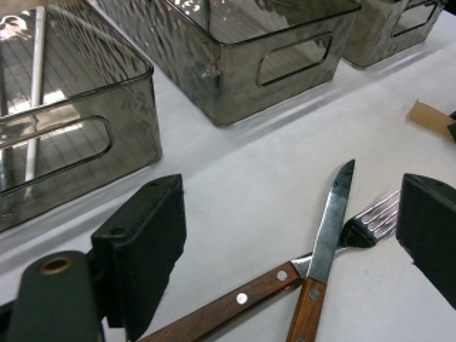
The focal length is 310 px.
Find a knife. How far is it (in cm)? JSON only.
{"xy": [281, 280], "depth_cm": 18.0}
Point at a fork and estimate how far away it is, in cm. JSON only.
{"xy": [369, 227], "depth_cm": 21.9}
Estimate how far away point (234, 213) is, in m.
0.213
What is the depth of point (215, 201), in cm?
21.7
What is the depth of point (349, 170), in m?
0.242
